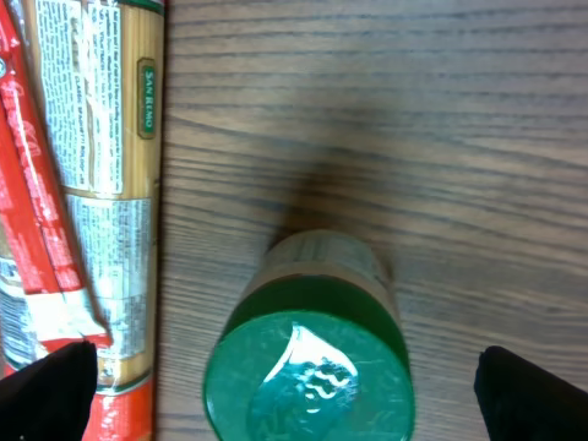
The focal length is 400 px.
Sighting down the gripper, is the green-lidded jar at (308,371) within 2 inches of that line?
yes
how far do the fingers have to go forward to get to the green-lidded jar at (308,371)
14 millimeters
